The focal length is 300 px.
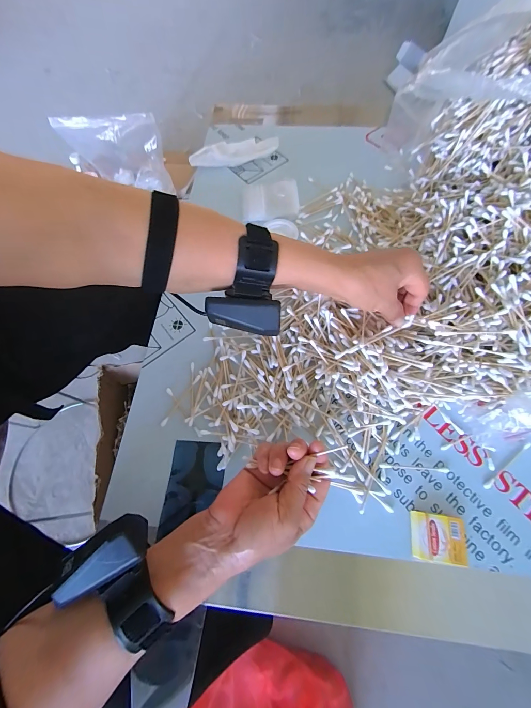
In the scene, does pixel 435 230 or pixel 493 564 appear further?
pixel 435 230

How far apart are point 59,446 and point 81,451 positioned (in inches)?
2.34

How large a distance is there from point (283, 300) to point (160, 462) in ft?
0.82

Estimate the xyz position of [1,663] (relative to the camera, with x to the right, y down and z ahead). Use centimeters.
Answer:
(-18.7, 21.9, 20.9)

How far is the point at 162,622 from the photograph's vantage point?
21.8cm

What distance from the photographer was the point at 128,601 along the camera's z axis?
21.7 cm

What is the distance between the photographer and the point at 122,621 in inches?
8.30

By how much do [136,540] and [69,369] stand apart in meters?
0.30

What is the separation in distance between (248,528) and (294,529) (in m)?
0.04

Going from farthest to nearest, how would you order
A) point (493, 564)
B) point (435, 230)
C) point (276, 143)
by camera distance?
point (276, 143)
point (435, 230)
point (493, 564)

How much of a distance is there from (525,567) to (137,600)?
34.5cm

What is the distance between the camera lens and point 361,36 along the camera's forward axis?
1537 millimetres

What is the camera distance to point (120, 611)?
0.704 feet

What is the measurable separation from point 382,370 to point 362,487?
12.4cm

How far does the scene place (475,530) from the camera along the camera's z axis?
0.29m

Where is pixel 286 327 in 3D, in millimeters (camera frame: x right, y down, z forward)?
(27, -35, 384)

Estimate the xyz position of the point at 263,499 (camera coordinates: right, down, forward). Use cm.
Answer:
(-0.2, 12.5, 25.3)

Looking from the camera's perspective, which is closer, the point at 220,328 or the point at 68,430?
the point at 220,328

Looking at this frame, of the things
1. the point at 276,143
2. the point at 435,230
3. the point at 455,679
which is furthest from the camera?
the point at 455,679

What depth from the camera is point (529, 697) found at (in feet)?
2.04

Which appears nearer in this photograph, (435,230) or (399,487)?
(399,487)

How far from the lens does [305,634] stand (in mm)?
623

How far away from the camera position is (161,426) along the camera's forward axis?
34.5 cm
